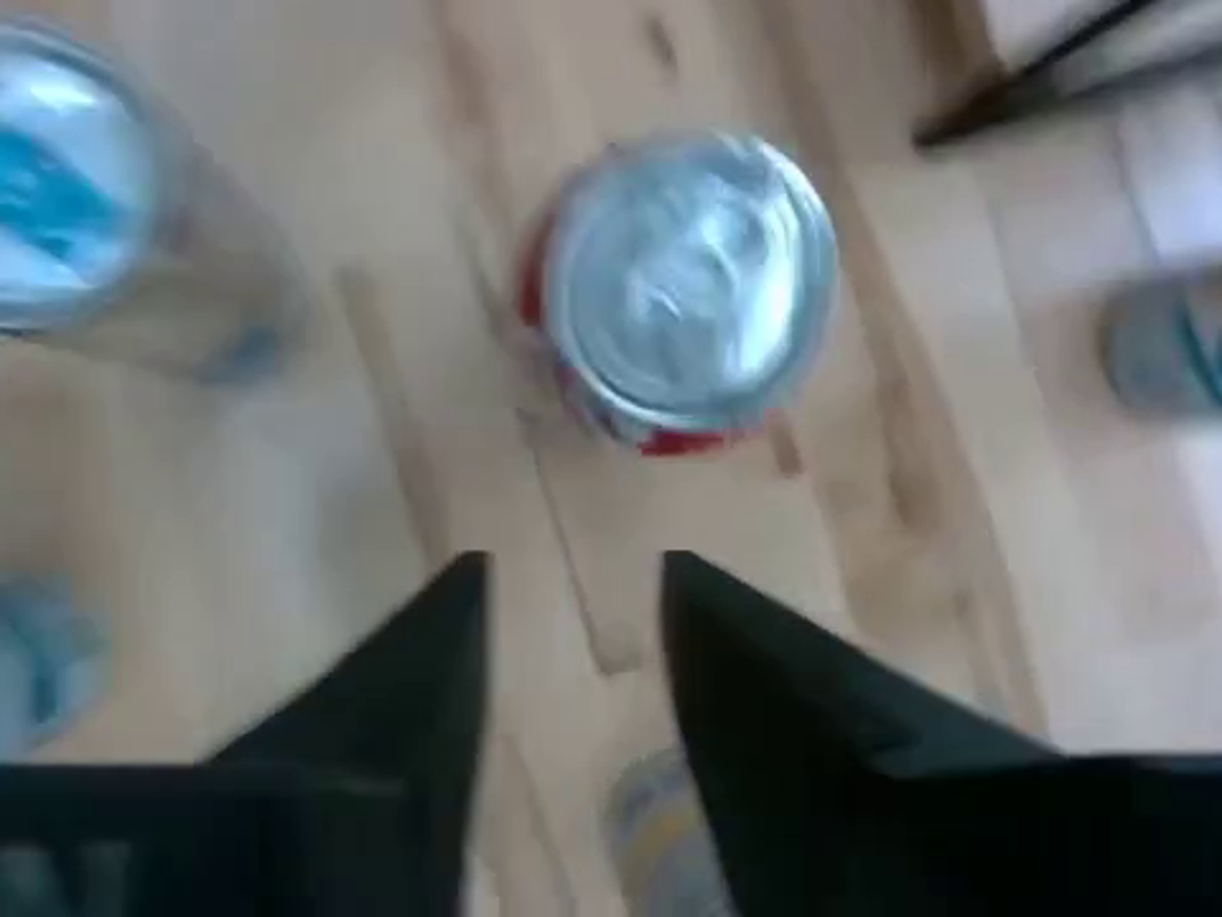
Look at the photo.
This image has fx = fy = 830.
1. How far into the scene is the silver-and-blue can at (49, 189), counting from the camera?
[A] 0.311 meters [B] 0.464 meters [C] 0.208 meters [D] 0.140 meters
D
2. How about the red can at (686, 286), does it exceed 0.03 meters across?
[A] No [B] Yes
B
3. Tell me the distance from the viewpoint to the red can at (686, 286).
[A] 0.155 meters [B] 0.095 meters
A
